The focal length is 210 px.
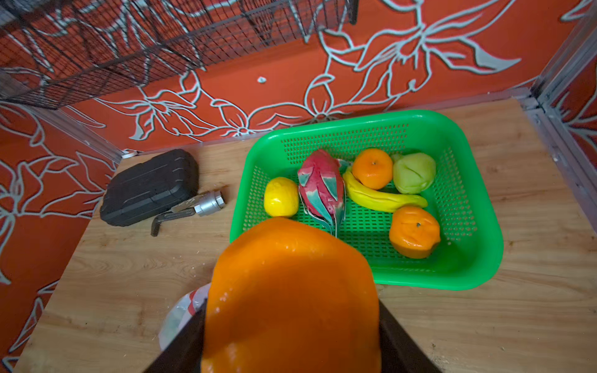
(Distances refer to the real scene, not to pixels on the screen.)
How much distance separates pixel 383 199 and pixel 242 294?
347 millimetres

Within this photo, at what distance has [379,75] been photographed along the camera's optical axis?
0.46m

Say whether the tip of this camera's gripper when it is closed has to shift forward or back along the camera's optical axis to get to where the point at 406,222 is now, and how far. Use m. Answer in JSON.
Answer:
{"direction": "forward", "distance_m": 0.233}

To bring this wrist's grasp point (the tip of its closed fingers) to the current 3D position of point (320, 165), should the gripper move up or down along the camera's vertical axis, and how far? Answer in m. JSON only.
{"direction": "up", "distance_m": 0.080}

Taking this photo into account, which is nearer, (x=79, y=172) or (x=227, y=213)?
(x=227, y=213)

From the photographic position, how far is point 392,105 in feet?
1.68

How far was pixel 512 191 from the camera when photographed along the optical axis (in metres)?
0.35

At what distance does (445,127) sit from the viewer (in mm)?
340

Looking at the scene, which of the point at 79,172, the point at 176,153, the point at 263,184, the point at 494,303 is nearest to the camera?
the point at 494,303

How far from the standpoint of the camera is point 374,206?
1.264 feet

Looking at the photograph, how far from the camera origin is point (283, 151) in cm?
46.5

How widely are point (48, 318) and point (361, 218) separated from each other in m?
0.81

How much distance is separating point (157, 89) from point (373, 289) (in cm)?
63.8

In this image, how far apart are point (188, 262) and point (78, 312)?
0.31 metres

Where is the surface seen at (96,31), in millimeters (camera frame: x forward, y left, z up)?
(415, 391, 280)

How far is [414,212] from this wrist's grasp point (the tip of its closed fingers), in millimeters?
307

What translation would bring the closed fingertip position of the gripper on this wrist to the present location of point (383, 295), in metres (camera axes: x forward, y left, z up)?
(0.247, -0.148, -0.121)

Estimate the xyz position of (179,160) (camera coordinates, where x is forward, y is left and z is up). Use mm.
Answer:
(545, 295, 53)

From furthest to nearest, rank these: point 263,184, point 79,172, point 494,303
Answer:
point 79,172 > point 263,184 > point 494,303

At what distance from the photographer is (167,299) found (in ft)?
1.50

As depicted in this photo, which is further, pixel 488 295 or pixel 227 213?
pixel 227 213

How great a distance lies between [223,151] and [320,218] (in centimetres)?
39.1

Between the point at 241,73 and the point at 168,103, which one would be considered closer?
the point at 241,73

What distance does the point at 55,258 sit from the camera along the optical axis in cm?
60.2

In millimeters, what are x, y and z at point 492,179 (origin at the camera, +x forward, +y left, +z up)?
(370, -356, 4)

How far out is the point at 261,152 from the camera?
443 mm

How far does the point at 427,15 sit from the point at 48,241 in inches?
41.10
